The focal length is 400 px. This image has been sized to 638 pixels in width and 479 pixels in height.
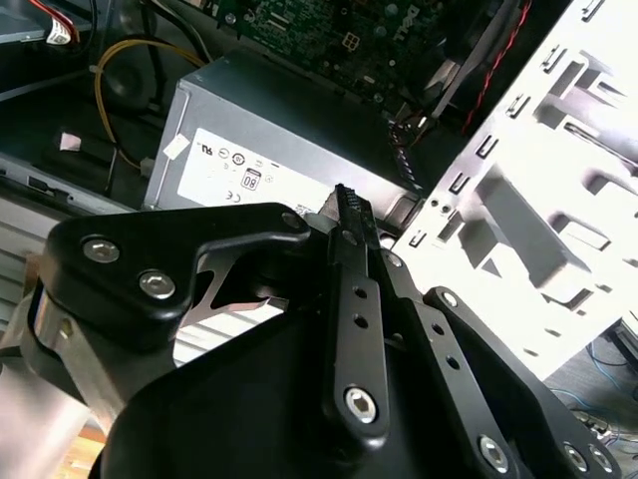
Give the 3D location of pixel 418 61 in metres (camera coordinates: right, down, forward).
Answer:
(0.068, -0.118, 0.265)

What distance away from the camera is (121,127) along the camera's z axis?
339 mm

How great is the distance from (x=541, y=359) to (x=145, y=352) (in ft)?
1.82

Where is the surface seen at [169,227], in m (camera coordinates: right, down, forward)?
(-0.034, -0.002, 0.091)

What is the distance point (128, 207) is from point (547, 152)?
347 mm

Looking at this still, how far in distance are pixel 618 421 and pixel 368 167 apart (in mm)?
2334

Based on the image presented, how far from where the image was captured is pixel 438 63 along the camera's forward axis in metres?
0.24

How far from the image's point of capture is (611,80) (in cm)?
30.2

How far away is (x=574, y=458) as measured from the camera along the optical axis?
0.07m

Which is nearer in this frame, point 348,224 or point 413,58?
point 348,224

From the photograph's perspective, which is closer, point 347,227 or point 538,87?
point 347,227

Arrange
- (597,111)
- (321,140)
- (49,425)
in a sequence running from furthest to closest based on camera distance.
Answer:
1. (49,425)
2. (597,111)
3. (321,140)

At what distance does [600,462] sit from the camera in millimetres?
77

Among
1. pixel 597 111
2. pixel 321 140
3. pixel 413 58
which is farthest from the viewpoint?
pixel 597 111

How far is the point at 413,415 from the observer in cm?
7.7

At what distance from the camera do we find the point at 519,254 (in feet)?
1.00

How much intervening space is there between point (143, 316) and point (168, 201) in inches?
6.69

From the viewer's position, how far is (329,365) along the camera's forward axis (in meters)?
0.07

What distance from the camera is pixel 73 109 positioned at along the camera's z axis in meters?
0.31

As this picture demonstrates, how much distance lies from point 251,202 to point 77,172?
0.326ft

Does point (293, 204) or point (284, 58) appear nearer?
point (293, 204)

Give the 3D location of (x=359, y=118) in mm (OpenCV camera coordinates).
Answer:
(32, -90, 301)

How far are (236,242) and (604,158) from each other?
387 mm
